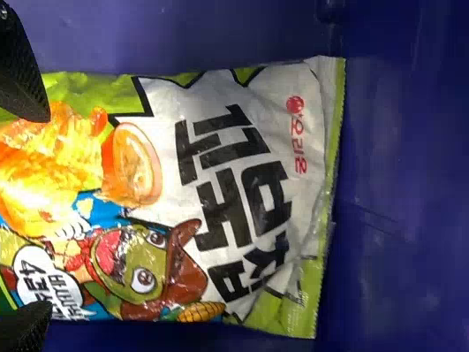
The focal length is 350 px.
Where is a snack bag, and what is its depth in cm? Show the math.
Location: (244, 195)
Endpoints: (135, 319), (145, 77)
Apparent size = √((145 - 135)² + (319 - 77)²) = 242 px
Physical size ≈ 13.7 cm
Distance = focal length · physical size / apparent size = 350 · 13.7 / 242 = 19.8 cm
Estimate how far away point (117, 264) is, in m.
0.186
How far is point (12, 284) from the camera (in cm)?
19.1
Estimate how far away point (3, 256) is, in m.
0.188
